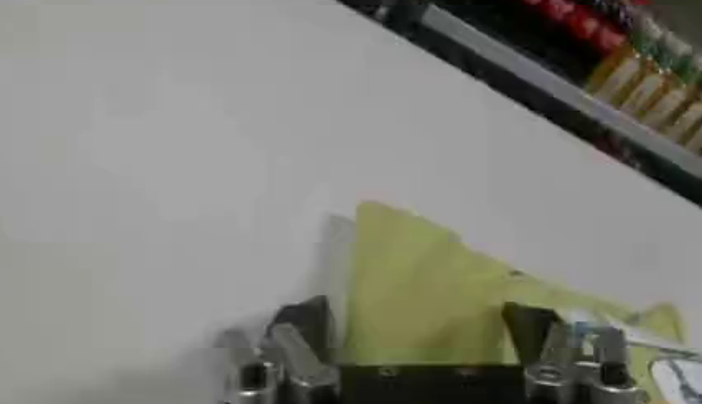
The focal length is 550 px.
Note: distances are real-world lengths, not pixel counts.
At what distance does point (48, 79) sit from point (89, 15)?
73 mm

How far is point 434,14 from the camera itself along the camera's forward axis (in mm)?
1035

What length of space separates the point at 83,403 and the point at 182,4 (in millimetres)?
288

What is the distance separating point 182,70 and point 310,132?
82mm

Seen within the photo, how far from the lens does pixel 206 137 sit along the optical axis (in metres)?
0.28

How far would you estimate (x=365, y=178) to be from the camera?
331mm

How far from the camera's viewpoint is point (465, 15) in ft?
3.49

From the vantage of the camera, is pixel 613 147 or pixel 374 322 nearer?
pixel 374 322

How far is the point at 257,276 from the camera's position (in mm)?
232

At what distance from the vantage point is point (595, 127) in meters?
1.42

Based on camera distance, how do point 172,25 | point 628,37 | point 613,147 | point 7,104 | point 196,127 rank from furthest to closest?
point 613,147 > point 628,37 > point 172,25 > point 196,127 > point 7,104

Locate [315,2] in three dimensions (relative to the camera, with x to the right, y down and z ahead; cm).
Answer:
(-3.3, -18.9, 51.2)

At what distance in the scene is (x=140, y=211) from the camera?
0.23m

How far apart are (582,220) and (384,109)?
19.9 cm

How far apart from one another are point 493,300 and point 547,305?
1.76 inches

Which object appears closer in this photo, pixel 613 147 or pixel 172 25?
pixel 172 25

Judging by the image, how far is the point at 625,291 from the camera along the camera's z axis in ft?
1.32

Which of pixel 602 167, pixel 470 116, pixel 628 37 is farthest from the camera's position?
pixel 628 37

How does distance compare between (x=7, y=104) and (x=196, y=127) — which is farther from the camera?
(x=196, y=127)

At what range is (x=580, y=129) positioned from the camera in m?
1.40

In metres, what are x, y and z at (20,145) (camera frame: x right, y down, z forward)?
(-0.129, -0.022, 0.219)

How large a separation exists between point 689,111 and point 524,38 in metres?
0.45

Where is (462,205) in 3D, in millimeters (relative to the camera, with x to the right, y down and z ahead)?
(76, 2, 368)
